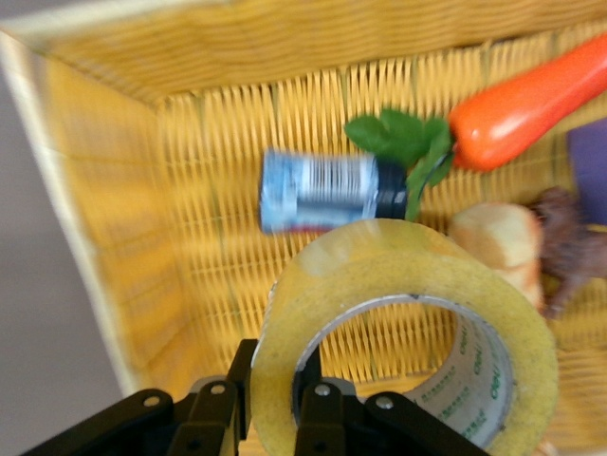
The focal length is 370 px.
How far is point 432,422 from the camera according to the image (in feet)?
0.331

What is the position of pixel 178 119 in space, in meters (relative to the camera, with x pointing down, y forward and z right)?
(-0.068, 0.225, -0.078)

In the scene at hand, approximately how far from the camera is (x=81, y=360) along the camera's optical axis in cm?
26.0

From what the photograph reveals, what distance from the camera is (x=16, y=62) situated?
156mm

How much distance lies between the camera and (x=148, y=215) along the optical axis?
0.721 feet

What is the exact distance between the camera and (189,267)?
24.6 cm

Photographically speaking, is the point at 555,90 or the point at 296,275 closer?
the point at 296,275

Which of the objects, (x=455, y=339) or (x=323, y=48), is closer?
(x=455, y=339)

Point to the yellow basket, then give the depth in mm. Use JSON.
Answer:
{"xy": [238, 39], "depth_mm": 188}

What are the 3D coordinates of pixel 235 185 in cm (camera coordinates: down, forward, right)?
(-2.8, 23.5, -4.5)

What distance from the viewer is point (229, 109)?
226 mm

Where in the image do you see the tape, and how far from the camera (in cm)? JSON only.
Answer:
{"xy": [408, 275], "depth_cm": 12.0}

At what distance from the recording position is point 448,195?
0.236m

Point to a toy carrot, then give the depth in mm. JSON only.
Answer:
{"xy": [531, 100], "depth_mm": 199}

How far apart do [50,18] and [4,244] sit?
159 mm

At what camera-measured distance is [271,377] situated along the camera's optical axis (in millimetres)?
127

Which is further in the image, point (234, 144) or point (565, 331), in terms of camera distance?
point (565, 331)

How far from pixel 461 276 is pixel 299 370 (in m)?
0.063

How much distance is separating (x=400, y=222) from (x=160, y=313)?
0.514ft

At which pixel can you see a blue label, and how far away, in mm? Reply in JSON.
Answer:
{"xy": [327, 190], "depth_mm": 192}

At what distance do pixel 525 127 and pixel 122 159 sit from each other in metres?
0.222
